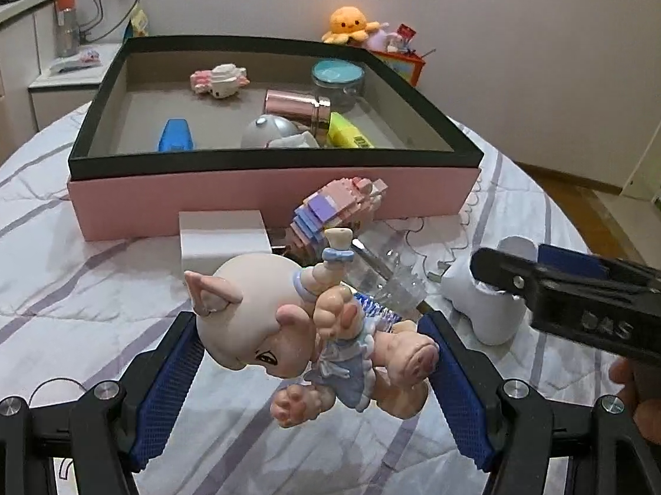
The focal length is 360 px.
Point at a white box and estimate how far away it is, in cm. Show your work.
Pixel: (222, 240)
Endpoints: (180, 243), (269, 241)
Size in pixels = √((269 − 180)² + (243 − 241)²) = 89 px
True size ≈ 4.8 cm
Depth = focal length × true size ÷ size in pixels = 360 × 4.8 ÷ 89 = 19.4 cm
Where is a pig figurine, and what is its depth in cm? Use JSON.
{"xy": [305, 335], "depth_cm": 9.3}
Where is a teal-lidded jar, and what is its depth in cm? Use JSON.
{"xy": [338, 81], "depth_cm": 35.2}
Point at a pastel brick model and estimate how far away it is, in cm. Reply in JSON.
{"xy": [334, 211], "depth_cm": 19.1}
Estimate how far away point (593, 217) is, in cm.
184.4
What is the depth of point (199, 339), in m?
0.105
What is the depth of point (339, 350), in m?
0.091
